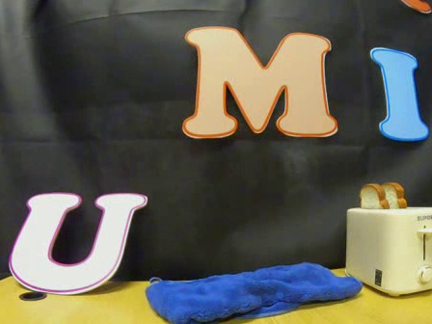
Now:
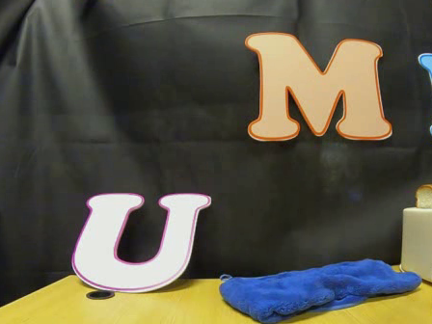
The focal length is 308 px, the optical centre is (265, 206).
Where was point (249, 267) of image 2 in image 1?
[183, 269]
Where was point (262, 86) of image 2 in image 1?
[200, 81]
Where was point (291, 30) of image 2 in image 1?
[236, 24]
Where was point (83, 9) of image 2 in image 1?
[36, 6]
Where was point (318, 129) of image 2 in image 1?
[257, 126]
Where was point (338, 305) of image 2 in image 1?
[266, 312]
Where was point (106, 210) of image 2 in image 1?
[44, 210]
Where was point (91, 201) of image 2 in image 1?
[30, 200]
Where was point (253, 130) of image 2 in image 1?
[187, 127]
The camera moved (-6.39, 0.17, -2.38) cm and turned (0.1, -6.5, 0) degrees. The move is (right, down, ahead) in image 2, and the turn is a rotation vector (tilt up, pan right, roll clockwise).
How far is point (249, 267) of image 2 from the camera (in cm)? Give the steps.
In image 1: (183, 269)
Lens distortion: too large to triangulate
Depth by eye ≈ 71.3 cm
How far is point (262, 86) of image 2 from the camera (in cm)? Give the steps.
In image 1: (200, 81)
Lens distortion: too large to triangulate
Depth by eye ≈ 65.5 cm
